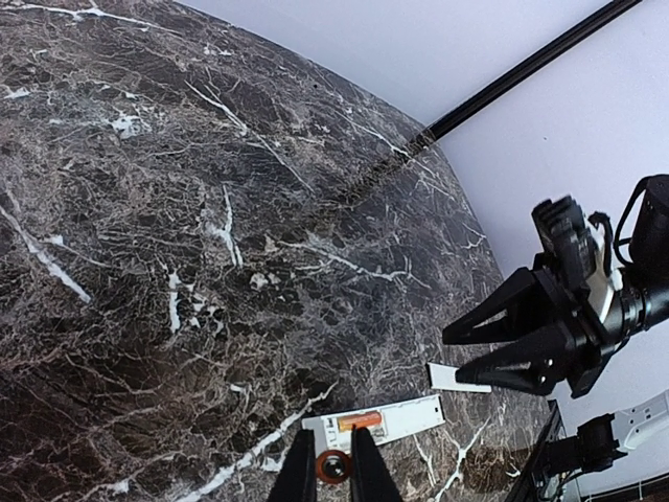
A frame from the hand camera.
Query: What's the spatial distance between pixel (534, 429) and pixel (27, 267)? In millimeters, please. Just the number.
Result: 706
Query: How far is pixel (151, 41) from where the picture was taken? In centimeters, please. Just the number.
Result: 29.0
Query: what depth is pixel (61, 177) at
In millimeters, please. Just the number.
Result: 182
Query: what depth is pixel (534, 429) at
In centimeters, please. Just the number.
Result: 50.5
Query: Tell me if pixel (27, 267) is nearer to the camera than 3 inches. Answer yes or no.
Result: no
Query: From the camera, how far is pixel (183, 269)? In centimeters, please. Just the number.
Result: 22.2
